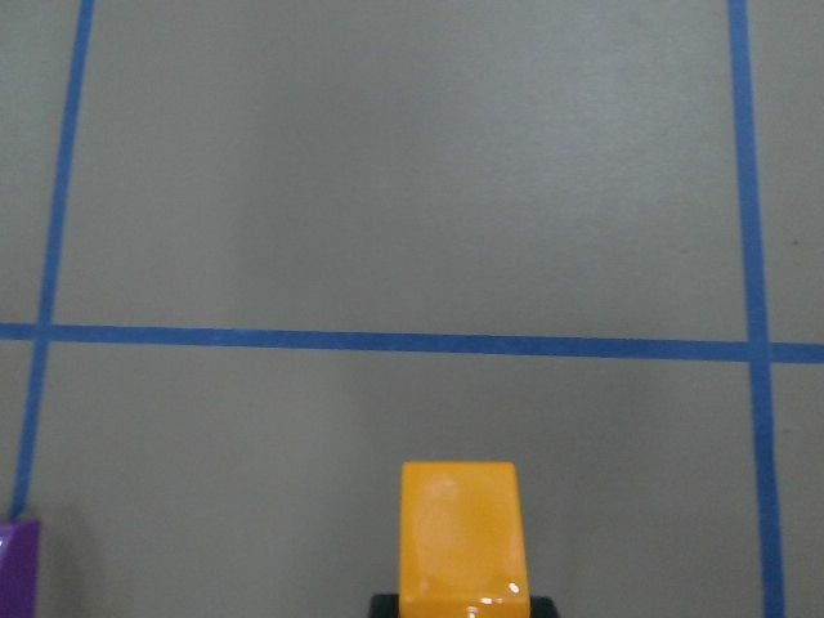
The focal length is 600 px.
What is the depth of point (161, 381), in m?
0.334
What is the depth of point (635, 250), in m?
0.311
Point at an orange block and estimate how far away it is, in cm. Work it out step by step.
Pixel: (461, 528)
Edge pixels: (401, 540), (523, 540)
Size in pixels = 523 - 401 = 122 px
Real size ≈ 3.3 cm
Depth = focal length * real size / size in pixels = 600 * 3.3 / 122 = 16.2 cm
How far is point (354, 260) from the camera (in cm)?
33.0
